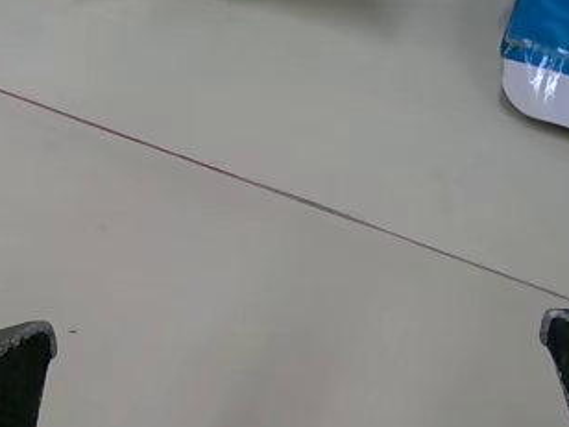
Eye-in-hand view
Question: is point column 562, row 24 nearer to camera compared to point column 322, row 281
Format: JSON
Answer: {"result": false}

Question: For this image, is the camera closer to point column 351, row 394 or not, when compared with point column 146, row 39? Format: JSON
Answer: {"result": true}

Question: What is the depth value of point column 146, row 317 (inches)? Format: JSON
Answer: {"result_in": 8}

Question: How far does point column 562, row 24 sit from point column 146, row 317 (inches)? Format: JSON
Answer: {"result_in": 8}

Question: Estimate how far from the lens point column 111, row 298 is. Give it in inches. Format: JSON
Answer: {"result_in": 8}

